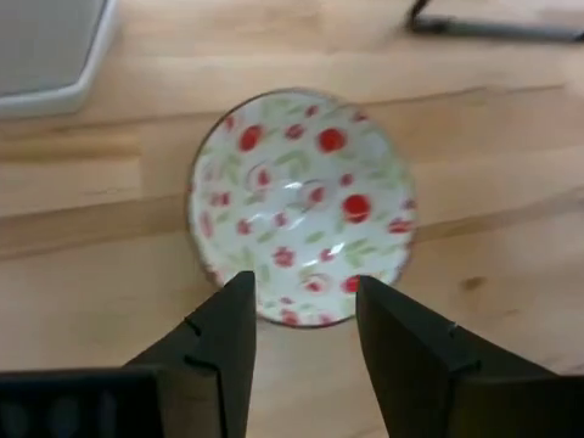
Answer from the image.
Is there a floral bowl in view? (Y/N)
Y.
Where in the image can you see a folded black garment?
No folded black garment visible.
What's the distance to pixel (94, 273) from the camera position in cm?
20.5cm.
